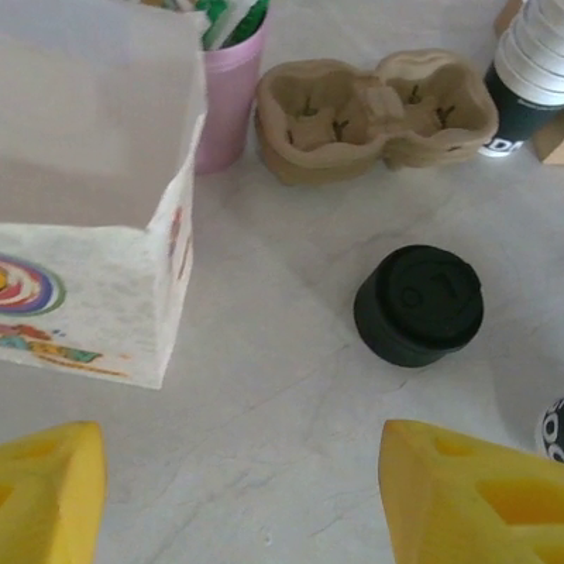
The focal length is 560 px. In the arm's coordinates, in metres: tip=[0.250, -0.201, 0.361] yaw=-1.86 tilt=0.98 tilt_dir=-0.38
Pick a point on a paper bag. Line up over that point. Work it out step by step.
Paper bag: pixel (6, 169)
Where the gripper would land: (175, 529)
Error right in the picture ≈ -0.138 m
Error up in the picture ≈ 0.230 m
Picture right, in the arm's axes = (cos(yaw), sin(yaw)) = (cos(-1.86), sin(-1.86)) = (-0.285, -0.958)
Picture up, in the arm's axes = (-sin(yaw), cos(yaw)) = (0.958, -0.285)
Move = error right · picture right + error up · picture up = -0.138 · (-0.285, -0.958) + 0.230 · (0.958, -0.285) = (0.260, 0.067) m
New position = tip + move = (0.250, -0.201) + (0.260, 0.067) = (0.510, -0.134) m
Distance to move = √(0.260² + 0.067²) = 0.268 m
Lined up to begin with (within 0.02 m)? 0.268 ≥ 0.02, so no
